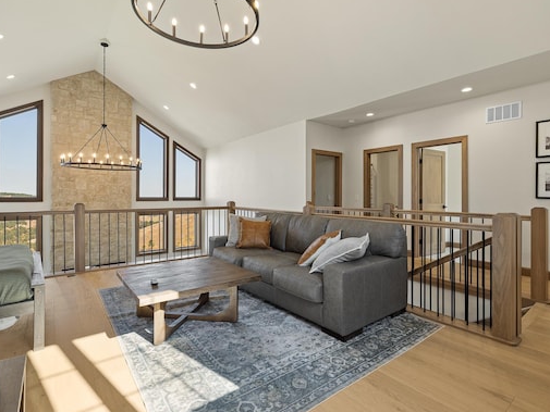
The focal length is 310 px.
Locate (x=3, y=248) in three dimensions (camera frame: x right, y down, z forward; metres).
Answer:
(-2.66, 0.41, 3.19)

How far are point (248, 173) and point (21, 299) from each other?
17.4 feet

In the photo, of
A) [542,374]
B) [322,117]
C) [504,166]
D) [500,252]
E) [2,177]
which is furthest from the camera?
[2,177]

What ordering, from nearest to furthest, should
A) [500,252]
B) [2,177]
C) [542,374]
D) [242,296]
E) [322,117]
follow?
[542,374] → [500,252] → [242,296] → [322,117] → [2,177]

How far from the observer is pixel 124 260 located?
308 inches

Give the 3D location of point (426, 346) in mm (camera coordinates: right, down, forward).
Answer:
(1188, 1099, 2440)

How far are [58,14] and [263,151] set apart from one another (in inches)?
157

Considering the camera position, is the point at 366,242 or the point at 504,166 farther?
the point at 504,166

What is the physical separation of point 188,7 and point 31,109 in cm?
485

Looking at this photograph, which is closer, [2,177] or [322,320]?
[322,320]

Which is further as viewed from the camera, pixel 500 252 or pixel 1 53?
pixel 1 53

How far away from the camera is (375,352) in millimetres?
2353

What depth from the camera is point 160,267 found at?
330cm

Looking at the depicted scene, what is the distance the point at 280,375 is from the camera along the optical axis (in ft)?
6.85

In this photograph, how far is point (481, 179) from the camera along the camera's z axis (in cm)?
471

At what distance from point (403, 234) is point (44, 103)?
7900 millimetres

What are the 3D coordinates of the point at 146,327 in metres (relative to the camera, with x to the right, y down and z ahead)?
(-1.15, 1.09, 2.88)

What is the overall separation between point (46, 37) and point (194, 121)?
10.6 feet

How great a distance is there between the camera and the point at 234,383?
2014 mm

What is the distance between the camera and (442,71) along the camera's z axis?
3.80m

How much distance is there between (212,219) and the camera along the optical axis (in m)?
8.00

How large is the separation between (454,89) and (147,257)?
302 inches

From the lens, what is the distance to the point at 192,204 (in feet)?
29.9
